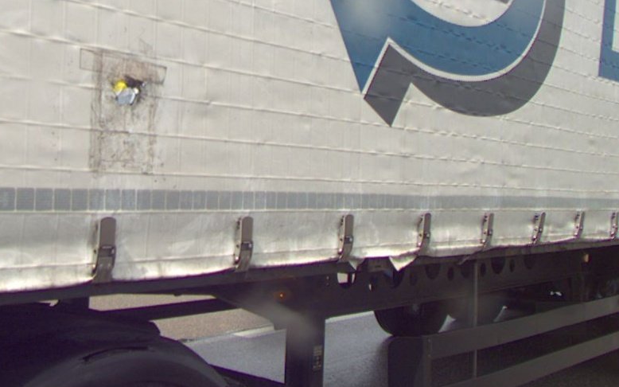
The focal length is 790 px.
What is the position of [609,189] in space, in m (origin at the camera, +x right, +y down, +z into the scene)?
(1.56, -0.02, 4.75)

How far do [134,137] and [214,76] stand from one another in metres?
0.34

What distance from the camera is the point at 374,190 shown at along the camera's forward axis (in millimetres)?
2844

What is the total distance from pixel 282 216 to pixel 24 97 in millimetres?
1177

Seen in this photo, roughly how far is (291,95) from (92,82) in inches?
38.8

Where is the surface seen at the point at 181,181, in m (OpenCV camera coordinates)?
(-0.36, -0.03, 2.19)

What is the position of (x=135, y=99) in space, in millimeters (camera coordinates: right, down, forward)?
(-417, -219, 1865)

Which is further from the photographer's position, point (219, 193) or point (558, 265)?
point (558, 265)

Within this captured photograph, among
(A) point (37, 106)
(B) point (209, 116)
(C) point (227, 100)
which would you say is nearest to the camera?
(A) point (37, 106)

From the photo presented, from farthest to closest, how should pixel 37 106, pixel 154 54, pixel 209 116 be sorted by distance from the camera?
1. pixel 209 116
2. pixel 154 54
3. pixel 37 106

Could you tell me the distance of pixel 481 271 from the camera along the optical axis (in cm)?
440

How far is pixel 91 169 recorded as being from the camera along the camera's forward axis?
1784mm

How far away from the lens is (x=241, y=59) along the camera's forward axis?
2.25 m

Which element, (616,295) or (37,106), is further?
(616,295)

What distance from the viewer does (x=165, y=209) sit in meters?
2.18

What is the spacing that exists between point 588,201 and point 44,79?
3.70 meters

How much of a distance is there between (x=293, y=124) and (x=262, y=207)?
38cm

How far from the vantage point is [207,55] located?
224 centimetres

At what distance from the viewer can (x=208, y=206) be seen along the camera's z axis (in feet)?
7.27

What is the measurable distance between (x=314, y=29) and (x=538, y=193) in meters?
1.89

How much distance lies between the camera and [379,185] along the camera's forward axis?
2.88 m

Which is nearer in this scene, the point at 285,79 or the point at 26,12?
the point at 26,12

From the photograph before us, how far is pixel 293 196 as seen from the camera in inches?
99.7
